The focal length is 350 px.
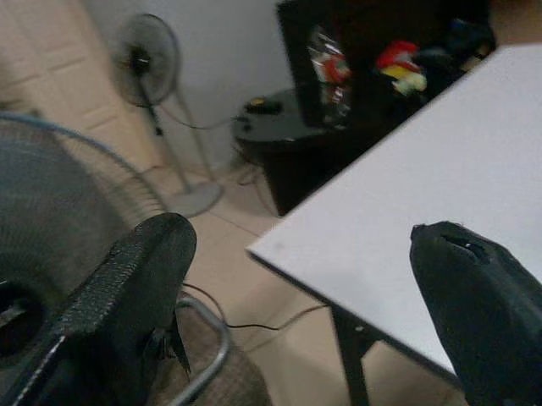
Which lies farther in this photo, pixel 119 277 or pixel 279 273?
pixel 279 273

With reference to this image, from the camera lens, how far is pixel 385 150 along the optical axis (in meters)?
0.519

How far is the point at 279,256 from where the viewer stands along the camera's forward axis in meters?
0.391

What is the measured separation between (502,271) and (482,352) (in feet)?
0.062

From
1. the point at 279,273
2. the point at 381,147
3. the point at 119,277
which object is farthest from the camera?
the point at 381,147

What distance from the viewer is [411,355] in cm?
26.8

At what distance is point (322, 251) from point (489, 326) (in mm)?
313

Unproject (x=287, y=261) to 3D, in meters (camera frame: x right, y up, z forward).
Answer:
(0.015, -0.066, 0.381)

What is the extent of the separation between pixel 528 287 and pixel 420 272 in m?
0.034

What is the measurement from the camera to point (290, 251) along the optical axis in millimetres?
393

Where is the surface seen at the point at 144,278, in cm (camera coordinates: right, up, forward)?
(-2.6, -1.5, 6.8)

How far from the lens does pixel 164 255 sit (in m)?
0.078

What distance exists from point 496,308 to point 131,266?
7.1cm

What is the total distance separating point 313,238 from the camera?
0.402 m

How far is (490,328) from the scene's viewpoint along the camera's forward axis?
0.224 ft

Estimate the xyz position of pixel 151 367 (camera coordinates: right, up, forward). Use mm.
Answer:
(-25, -34, 71)

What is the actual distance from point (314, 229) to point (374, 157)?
0.169 metres

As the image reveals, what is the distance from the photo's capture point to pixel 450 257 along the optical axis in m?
0.079

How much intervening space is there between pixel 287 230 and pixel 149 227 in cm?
34.9

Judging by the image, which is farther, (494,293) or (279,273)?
(279,273)

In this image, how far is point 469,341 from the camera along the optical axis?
0.076m

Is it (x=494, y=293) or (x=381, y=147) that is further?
(x=381, y=147)

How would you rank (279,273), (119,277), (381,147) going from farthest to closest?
(381,147) → (279,273) → (119,277)
